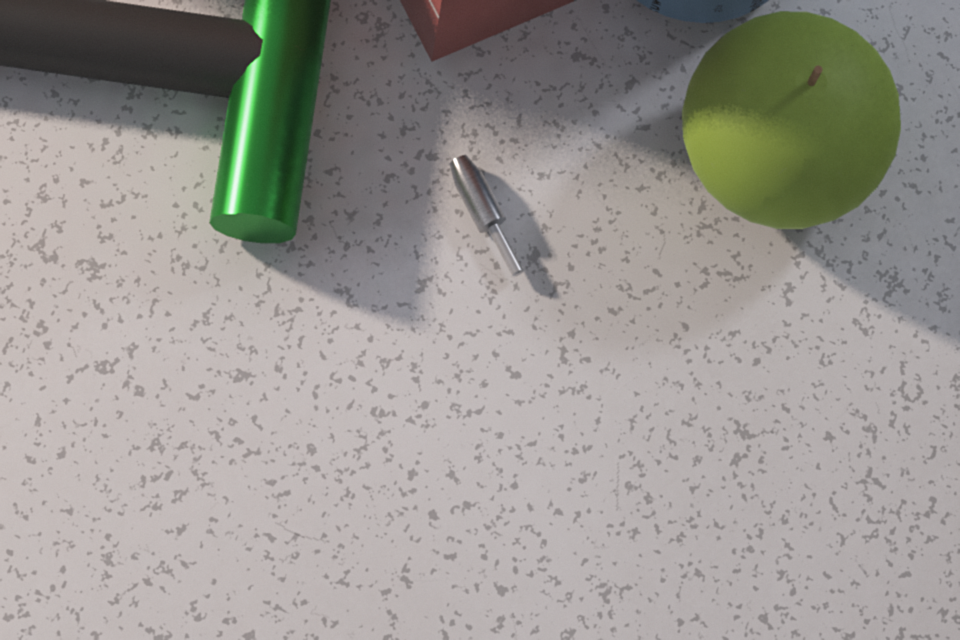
Operator: Please verify whether the lens is less than 0.34m from the surface at 15,226. Write 1 for yes and 0 for no.
Robot: 0
Operator: Report the depth value at the surface at 113,474. Answer in m. Answer in a sentence.
Robot: The depth is 0.782m.
Operator: What depth would a depth sensor at the camera report for the plug at 483,207 (m)? Tell me briefly.
Robot: Depth: 0.806m.
Operator: I need to know: is the surface at 85,74 over 1m from the camera? Write 1 for yes and 0 for no.
Robot: 0
Operator: What's the distance between the surface at 75,64 and the surface at 113,474 (m)? Tell me briefly.
Robot: Straight line: 0.128m.
Operator: How far is the surface at 663,266 from where the picture was taken (m)? Tell me briefly.
Robot: Approximately 0.816m.
Operator: Guess how far the surface at 324,407 is from the lens. Answer in m. Tell me briefly.
Robot: Maybe 0.793m.
